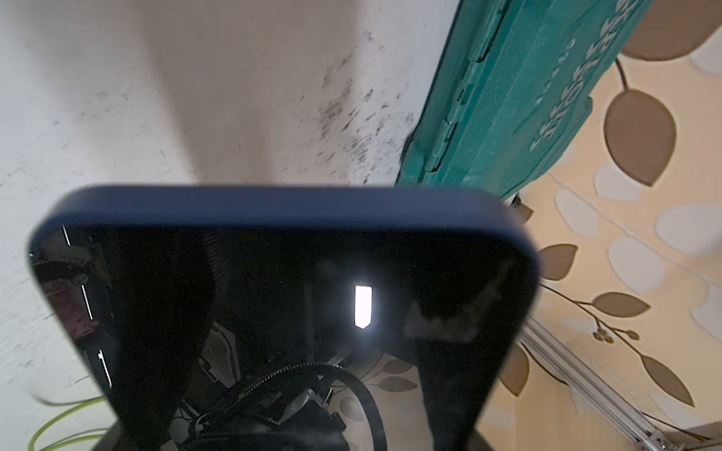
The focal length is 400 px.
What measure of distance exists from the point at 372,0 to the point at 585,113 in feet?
0.828

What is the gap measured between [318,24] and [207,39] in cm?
5.3

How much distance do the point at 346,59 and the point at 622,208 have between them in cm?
52.9

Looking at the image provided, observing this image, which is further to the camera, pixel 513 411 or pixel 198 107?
pixel 513 411

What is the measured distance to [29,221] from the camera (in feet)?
0.408

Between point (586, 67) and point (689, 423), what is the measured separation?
67.7 centimetres

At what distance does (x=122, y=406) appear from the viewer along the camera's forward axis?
6.8 centimetres

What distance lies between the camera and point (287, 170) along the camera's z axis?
0.215m

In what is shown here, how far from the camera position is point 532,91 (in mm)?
237

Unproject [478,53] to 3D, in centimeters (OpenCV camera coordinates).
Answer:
(5.9, -8.5, 22.1)

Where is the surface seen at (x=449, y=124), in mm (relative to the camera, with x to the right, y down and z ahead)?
(51, -57, 252)

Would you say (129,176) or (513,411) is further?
(513,411)

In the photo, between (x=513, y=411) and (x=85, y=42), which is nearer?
(x=85, y=42)

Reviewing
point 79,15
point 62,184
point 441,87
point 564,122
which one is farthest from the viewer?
point 564,122

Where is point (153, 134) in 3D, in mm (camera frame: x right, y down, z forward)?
(-79, -32, 140)

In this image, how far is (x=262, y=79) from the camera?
0.536 feet

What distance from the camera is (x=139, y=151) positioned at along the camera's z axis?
0.141 metres

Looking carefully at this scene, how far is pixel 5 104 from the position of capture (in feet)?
0.327

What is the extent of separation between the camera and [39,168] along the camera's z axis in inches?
4.60

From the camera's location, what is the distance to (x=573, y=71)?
27.1 cm

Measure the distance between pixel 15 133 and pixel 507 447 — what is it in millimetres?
844

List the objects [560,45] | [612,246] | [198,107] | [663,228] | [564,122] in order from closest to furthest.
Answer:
[198,107] < [560,45] < [564,122] < [663,228] < [612,246]

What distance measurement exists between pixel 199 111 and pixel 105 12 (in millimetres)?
48
